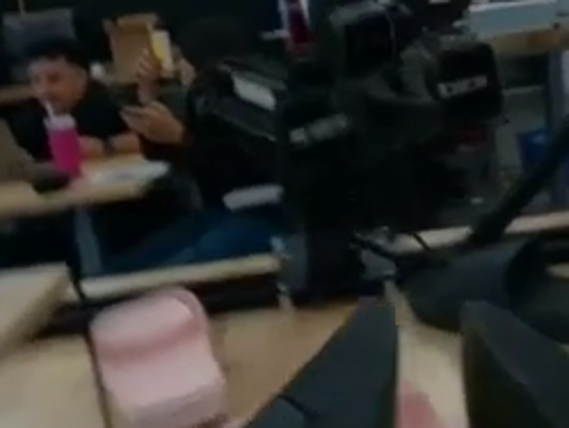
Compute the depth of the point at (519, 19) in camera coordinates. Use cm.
It's 248.2cm away.
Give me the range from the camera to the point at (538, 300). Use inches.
That's 23.2in.
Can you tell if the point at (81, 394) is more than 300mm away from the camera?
yep
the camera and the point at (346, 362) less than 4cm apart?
nope
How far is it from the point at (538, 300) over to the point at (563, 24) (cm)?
They're about 213.4cm apart.
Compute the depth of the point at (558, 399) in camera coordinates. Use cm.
Maybe 7.1cm.
